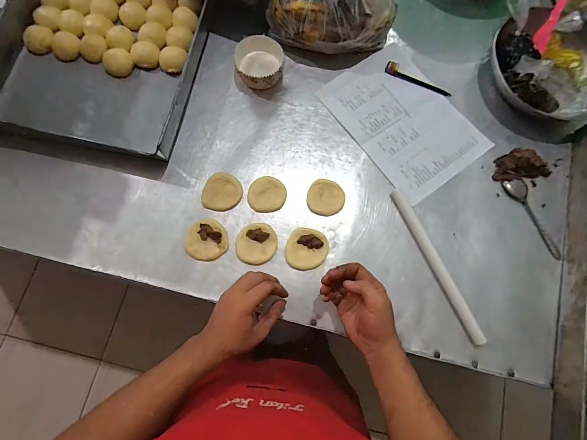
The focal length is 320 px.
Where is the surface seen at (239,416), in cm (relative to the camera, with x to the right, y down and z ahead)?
(-5.4, 20.0, 32.8)

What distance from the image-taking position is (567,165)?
0.60m

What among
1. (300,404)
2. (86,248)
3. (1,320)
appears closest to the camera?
(300,404)

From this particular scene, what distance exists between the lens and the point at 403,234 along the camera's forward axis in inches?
22.44

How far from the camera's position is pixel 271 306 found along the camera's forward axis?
18.24 inches

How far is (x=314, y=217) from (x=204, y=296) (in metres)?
0.23

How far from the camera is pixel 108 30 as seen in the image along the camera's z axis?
2.096 feet

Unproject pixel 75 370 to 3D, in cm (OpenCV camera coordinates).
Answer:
(-98.2, 67.8, 145.4)

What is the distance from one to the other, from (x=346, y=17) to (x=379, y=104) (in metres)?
0.16

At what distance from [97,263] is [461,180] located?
659mm

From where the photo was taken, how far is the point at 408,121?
62.9 cm

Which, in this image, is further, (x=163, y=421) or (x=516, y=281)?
(x=516, y=281)

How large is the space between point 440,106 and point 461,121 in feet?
0.17

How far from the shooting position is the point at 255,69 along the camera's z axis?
2.043 ft

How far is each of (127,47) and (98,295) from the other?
1229 mm

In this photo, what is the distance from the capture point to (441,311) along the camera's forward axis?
542 mm

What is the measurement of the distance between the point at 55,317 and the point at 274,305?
4.572 ft

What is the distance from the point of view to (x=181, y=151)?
0.60 m

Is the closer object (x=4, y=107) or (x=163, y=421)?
(x=163, y=421)

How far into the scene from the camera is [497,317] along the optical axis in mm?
544

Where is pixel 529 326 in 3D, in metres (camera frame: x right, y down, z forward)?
(0.399, 0.179, 0.545)

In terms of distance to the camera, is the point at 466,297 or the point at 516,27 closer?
the point at 466,297

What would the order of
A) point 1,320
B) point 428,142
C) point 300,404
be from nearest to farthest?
1. point 300,404
2. point 428,142
3. point 1,320
